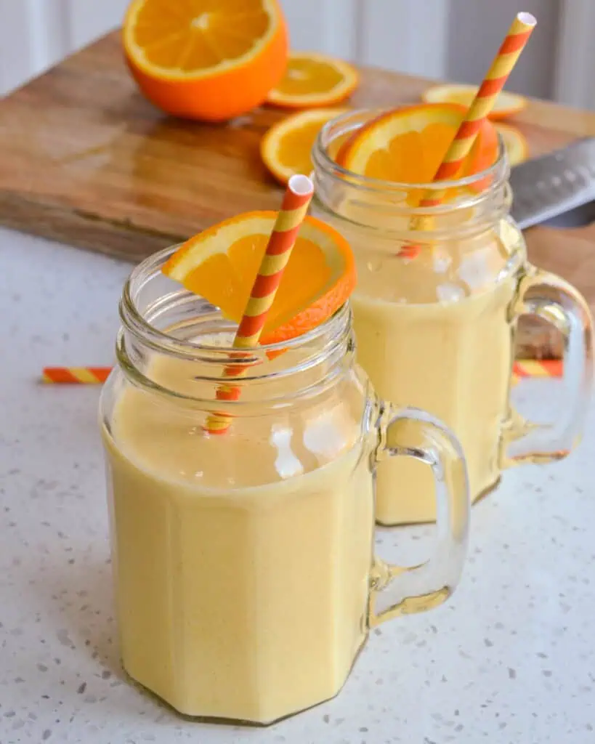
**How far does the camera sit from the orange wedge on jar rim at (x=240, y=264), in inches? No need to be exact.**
I'd estimate 19 in.

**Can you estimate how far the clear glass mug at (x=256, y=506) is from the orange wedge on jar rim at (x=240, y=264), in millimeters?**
roughly 71 mm

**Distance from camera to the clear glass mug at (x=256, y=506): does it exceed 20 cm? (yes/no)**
yes

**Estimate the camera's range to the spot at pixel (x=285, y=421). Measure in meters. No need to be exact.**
0.48 m.

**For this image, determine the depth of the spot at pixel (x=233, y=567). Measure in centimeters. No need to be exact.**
It's roughly 49 cm from the lens.

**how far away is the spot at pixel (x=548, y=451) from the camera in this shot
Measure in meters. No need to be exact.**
0.61 m.

